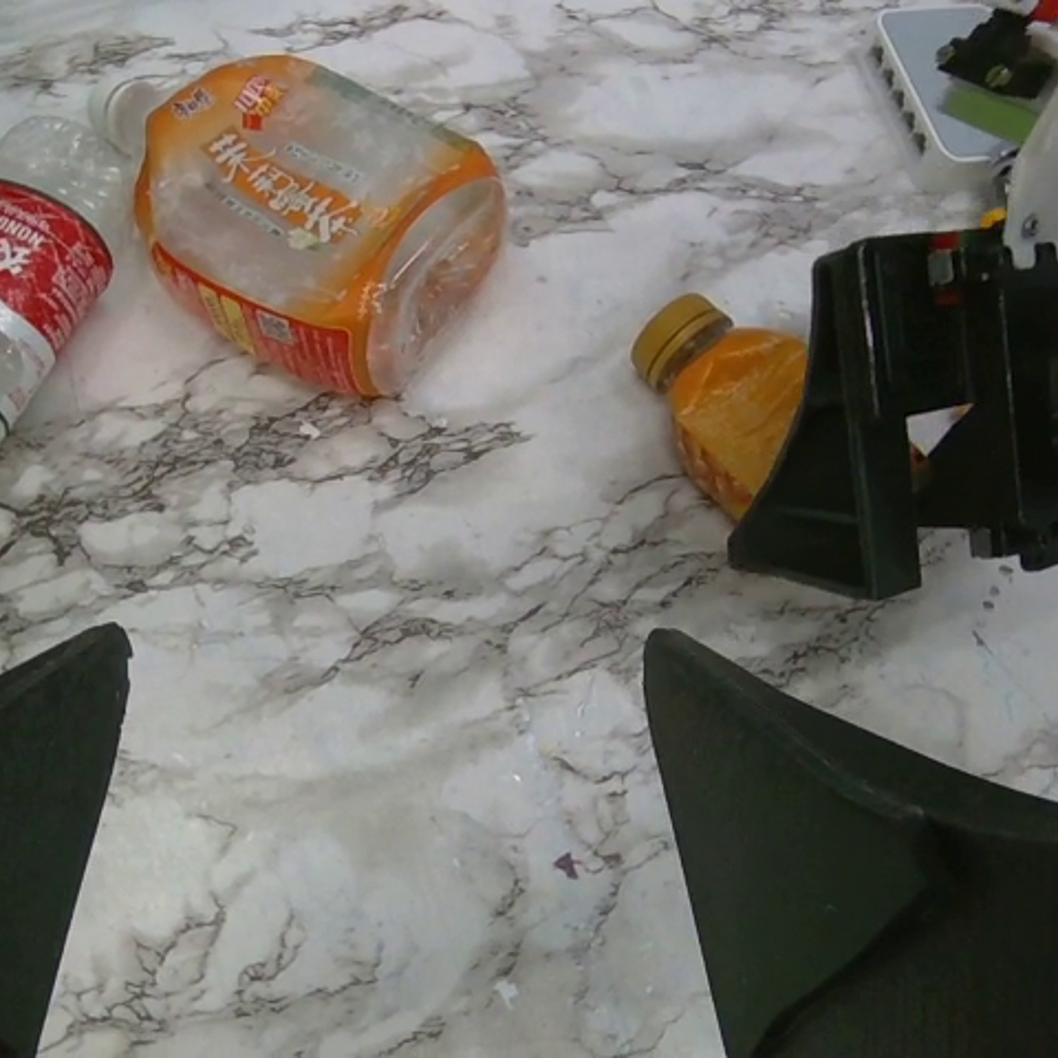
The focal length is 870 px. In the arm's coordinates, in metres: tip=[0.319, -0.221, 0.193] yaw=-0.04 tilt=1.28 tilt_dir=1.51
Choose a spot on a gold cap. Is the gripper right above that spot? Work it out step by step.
Gold cap: at (684, 320)
Going straight down, the gripper lands at: (364, 785)
Error right in the picture ≈ 0.125 m
Error up in the picture ≈ 0.180 m
Picture right, in the arm's axes = (cos(yaw), sin(yaw)) = (cos(-0.04), sin(-0.04)) = (0.999, -0.040)
Picture up, in the arm's axes = (-sin(yaw), cos(yaw)) = (0.040, 0.999)
Move = error right × picture right + error up × picture up = 0.125 × (0.999, -0.040) + 0.180 × (0.040, 0.999) = (0.132, 0.175) m
Target = tip + move = (0.319, -0.221) + (0.132, 0.175) = (0.451, -0.046) m
Length of the move = √(0.132² + 0.175²) = 0.219 m
Lined up (within 0.02 m)? 0.219 ≥ 0.02, so no
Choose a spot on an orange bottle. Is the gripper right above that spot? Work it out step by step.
Orange bottle: at (732, 380)
Going straight down, the gripper lands at: (364, 785)
Error right in the picture ≈ 0.137 m
Error up in the picture ≈ 0.147 m
Picture right, in the arm's axes = (cos(yaw), sin(yaw)) = (cos(-0.04), sin(-0.04)) = (0.999, -0.040)
Picture up, in the arm's axes = (-sin(yaw), cos(yaw)) = (0.040, 0.999)
Move = error right × picture right + error up × picture up = 0.137 × (0.999, -0.040) + 0.147 × (0.040, 0.999) = (0.143, 0.141) m
Target = tip + move = (0.319, -0.221) + (0.143, 0.141) = (0.462, -0.080) m
Length of the move = √(0.143² + 0.141²) = 0.201 m
Lined up (within 0.02 m)? 0.201 ≥ 0.02, so no
